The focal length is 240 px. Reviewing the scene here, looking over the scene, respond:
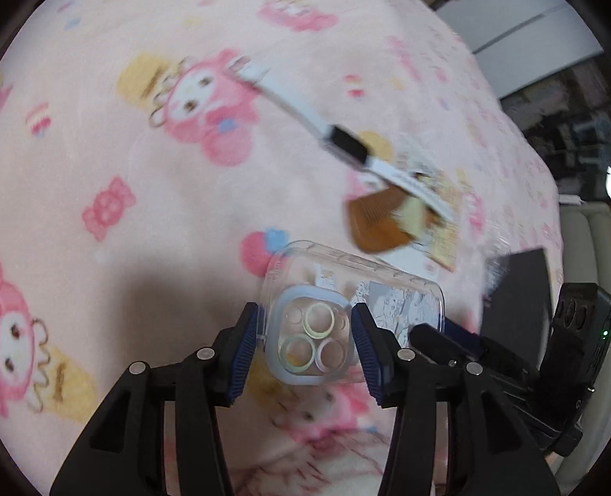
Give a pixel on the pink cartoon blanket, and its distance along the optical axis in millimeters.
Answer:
(111, 158), 89 millimeters

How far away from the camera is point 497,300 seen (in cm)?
25.5

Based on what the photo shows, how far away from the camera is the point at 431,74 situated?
1.019 feet

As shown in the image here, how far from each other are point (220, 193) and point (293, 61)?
5.19 inches

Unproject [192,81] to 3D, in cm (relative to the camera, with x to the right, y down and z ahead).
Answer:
(-7.2, -10.6, 11.3)

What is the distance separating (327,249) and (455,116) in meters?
0.381

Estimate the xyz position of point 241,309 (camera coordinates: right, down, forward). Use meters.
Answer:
(-0.034, 0.033, 0.121)

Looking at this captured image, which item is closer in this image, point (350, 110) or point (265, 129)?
point (265, 129)

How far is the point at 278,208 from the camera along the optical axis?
14.0cm

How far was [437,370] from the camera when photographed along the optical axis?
0.069m

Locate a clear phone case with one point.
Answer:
[356,298]

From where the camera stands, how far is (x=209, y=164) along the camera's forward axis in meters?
0.120

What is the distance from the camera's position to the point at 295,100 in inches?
6.00

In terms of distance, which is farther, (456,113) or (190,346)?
(456,113)

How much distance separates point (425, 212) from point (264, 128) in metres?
0.165

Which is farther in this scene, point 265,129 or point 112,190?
point 265,129

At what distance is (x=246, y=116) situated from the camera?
0.433ft

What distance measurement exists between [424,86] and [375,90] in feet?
0.484

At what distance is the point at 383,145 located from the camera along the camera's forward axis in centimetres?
19.4
